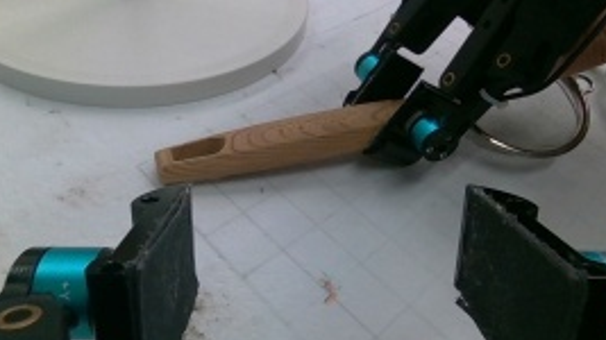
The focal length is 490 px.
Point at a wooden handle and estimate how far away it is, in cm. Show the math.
Position in the image: (327, 134)
Edges: (156, 167), (382, 125)
Span in the image = √((382 − 156)² + (167 − 125)²) = 230 px
True span ≈ 9.7 cm
Distance = focal length × true span / span in the image = 490 × 9.7 / 230 = 20.7 cm
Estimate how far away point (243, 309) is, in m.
0.172
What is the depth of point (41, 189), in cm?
19.8
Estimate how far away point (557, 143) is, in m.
0.255
